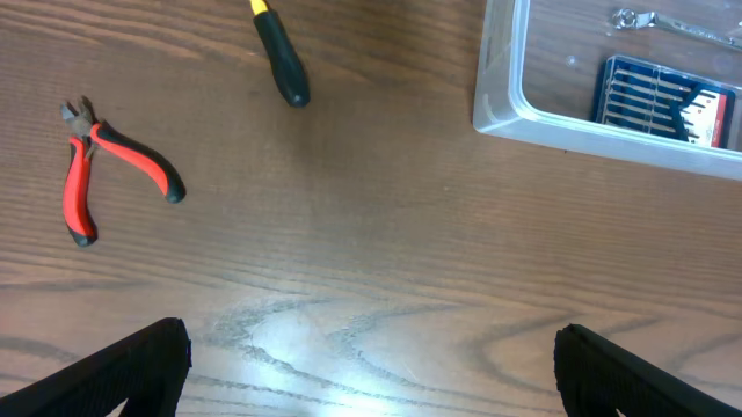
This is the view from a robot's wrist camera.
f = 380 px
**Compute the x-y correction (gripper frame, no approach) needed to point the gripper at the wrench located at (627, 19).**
right by 233 millimeters, then up by 80 millimeters

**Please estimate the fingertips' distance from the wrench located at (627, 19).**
about 400 millimeters

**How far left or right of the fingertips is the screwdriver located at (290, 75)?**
left by 65 millimeters

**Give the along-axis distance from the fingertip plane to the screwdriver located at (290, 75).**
about 239 millimeters

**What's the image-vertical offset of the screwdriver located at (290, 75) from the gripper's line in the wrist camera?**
up by 37 millimeters

